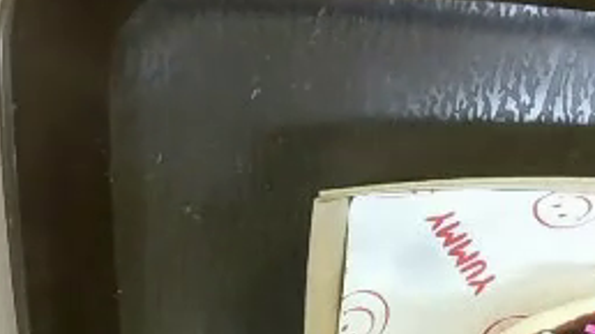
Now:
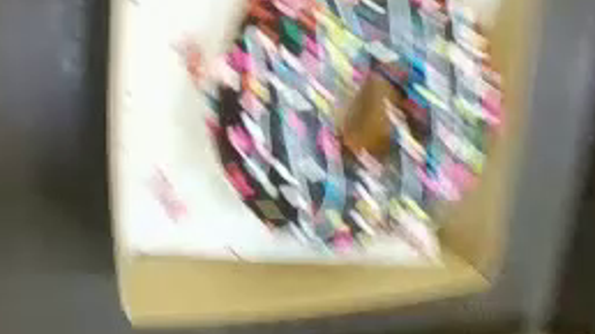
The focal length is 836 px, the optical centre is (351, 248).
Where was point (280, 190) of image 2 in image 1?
out of view
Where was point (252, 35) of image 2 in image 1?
out of view
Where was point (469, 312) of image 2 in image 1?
out of view
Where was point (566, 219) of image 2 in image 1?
out of view
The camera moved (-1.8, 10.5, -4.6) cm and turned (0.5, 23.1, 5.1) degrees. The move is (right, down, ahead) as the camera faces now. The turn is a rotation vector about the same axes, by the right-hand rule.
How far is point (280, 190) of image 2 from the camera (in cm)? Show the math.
In image 1: out of view, so can't triangulate
Estimated depth ~ 24.3 cm
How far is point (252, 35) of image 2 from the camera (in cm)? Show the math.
In image 1: out of view, so can't triangulate
Estimated depth ~ 22.8 cm
